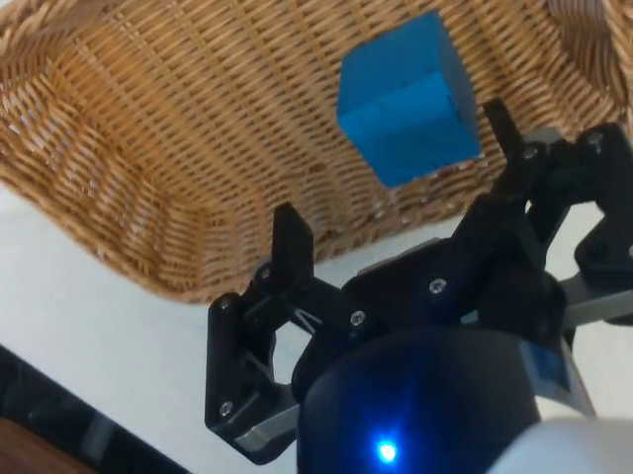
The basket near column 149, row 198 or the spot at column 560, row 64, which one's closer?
spot at column 560, row 64
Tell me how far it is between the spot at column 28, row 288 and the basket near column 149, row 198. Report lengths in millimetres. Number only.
179
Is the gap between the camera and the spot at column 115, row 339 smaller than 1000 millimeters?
yes
